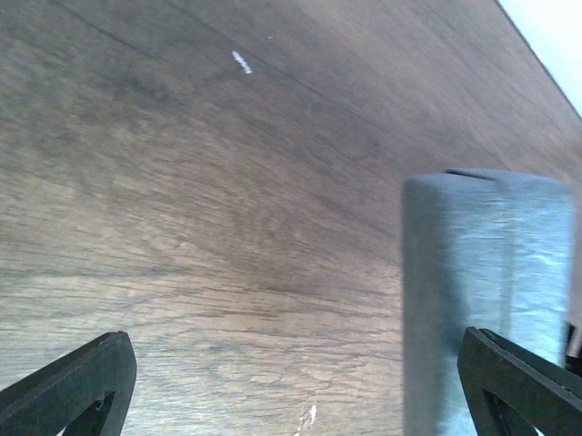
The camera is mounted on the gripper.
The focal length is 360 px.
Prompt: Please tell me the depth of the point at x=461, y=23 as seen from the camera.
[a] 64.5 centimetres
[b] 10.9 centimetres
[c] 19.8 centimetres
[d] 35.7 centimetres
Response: [d] 35.7 centimetres

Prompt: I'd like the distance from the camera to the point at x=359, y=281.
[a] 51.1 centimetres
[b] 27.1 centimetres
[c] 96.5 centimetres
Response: [b] 27.1 centimetres

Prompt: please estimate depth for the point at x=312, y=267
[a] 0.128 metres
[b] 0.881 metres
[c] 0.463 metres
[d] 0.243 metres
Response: [d] 0.243 metres

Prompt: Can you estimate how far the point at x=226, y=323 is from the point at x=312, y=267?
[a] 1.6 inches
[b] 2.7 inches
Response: [b] 2.7 inches

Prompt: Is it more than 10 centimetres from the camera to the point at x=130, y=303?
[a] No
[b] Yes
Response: [b] Yes

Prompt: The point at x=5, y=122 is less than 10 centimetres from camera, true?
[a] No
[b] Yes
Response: [a] No

